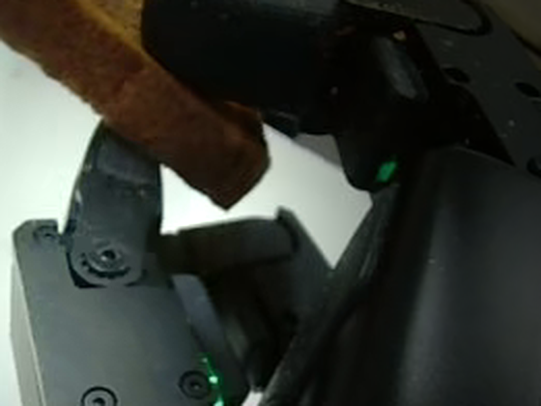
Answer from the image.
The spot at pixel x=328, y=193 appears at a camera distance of 19 inches.
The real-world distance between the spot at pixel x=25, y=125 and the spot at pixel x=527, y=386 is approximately 13 inches.
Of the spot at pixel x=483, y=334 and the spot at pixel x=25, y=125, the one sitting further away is the spot at pixel x=25, y=125.
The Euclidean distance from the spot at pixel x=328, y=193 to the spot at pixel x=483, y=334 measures 16 inches.
